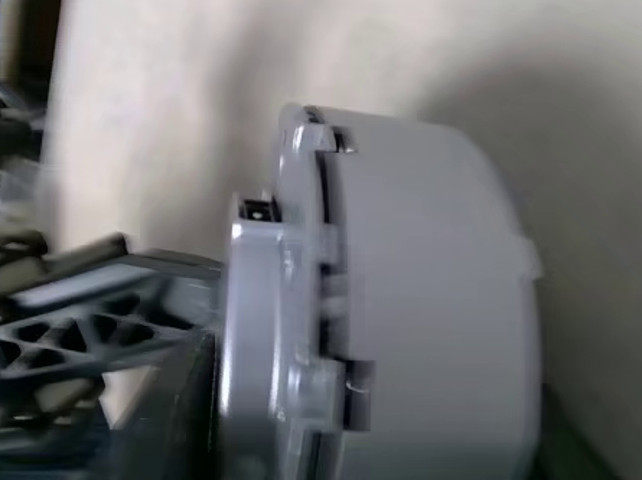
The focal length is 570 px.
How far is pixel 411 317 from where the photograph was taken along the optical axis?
0.064 m

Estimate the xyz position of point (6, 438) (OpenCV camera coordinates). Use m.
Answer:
(-0.086, 0.055, 0.146)

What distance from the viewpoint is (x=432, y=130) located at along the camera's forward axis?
0.086 metres

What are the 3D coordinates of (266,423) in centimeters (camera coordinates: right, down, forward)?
(-0.7, 2.3, 7.0)

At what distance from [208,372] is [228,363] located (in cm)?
1.3

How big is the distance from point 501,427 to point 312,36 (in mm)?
133

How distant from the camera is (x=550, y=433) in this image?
70mm

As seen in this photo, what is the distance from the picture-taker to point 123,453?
0.210 feet

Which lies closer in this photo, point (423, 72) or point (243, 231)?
point (243, 231)

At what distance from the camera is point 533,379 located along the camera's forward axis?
0.066m

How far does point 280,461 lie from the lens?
6.6 cm

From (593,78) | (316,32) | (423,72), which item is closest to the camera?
(593,78)

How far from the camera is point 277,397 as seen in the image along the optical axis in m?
0.068

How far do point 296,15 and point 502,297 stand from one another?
0.136 m

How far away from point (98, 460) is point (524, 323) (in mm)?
52

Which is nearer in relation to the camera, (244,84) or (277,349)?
(277,349)

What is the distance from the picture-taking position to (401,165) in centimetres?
7.8

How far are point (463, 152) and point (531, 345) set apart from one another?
0.096 feet

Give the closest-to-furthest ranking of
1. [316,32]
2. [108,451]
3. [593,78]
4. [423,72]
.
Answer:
[108,451]
[593,78]
[423,72]
[316,32]

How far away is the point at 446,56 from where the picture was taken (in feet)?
0.391

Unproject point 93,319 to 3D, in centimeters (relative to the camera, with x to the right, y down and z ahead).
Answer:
(-5.7, 2.0, 13.6)

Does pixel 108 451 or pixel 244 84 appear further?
pixel 244 84

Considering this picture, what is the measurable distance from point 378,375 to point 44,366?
0.116 metres
